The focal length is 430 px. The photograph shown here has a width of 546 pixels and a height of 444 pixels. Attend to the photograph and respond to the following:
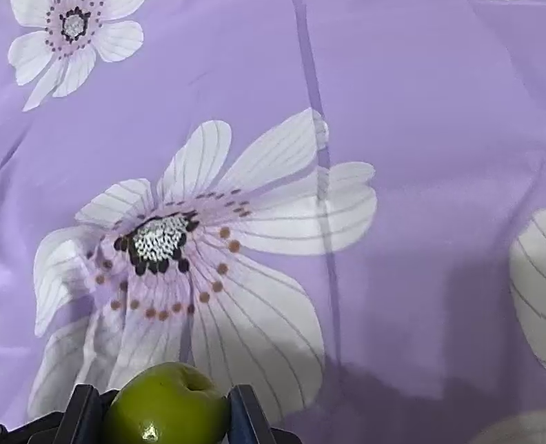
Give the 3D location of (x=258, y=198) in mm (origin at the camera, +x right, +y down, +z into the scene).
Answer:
(-7, -12, 217)

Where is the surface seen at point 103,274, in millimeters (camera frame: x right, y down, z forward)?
(-89, 27, 212)

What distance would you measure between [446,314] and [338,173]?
0.296 feet

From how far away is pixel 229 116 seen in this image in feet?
0.979

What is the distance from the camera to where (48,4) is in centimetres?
44.2

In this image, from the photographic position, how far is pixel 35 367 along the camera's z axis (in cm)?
21.0

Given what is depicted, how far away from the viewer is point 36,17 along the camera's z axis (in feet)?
1.478

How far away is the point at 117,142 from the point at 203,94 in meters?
0.081

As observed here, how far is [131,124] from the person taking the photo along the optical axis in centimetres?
34.0

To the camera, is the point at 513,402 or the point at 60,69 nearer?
the point at 513,402

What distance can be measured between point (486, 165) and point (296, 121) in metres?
0.128

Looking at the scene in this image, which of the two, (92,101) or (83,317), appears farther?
(92,101)

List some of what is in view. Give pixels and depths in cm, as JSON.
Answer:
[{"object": "green apple", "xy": [165, 430], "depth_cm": 9.2}]

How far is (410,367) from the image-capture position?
157 millimetres

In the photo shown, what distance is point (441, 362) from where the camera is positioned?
15.2cm

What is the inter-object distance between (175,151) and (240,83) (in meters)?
0.077

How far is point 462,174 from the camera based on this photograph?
18.1 centimetres
